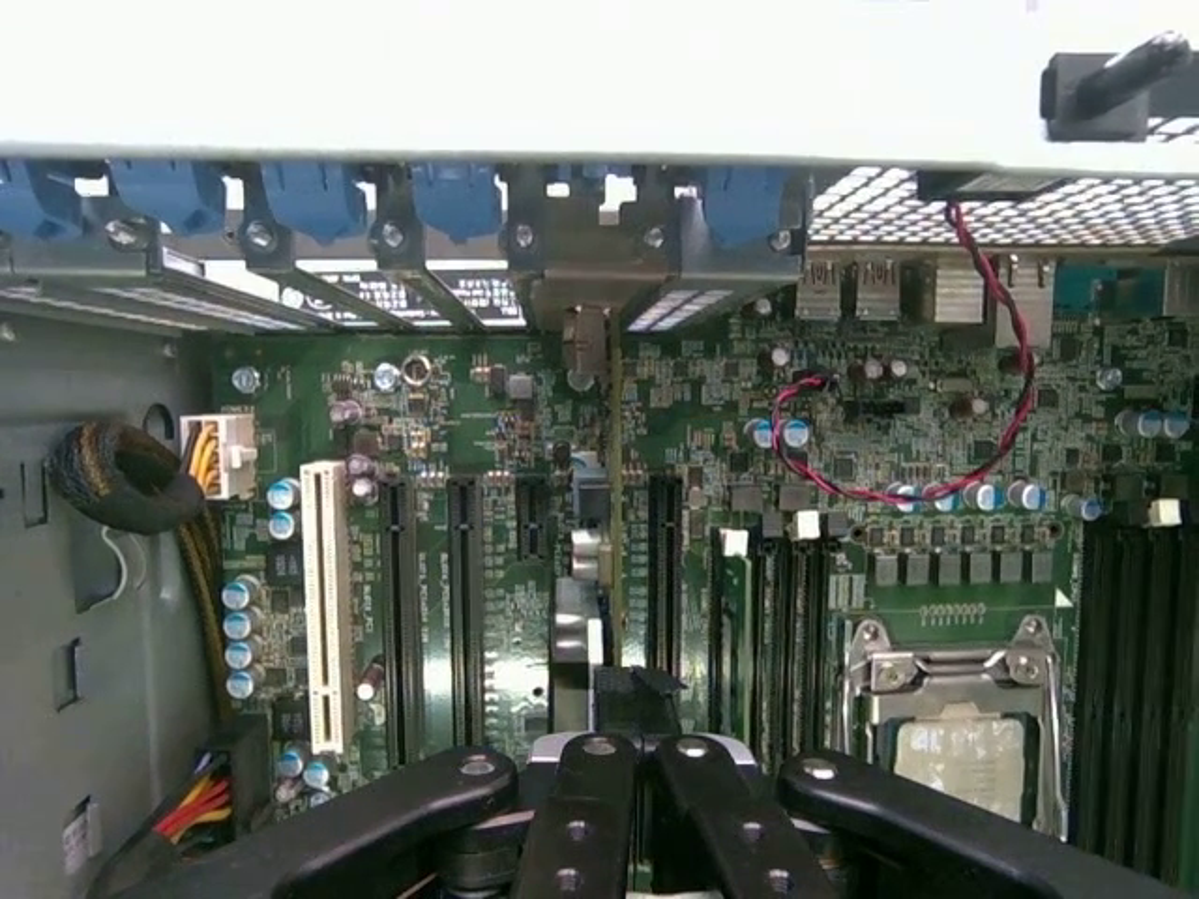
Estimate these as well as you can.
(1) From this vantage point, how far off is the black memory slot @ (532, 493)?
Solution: Around 0.227 meters.
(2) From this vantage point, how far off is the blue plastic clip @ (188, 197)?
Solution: Somewhere near 0.102 meters.
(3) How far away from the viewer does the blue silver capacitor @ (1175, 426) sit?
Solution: 0.238 meters, roughly.
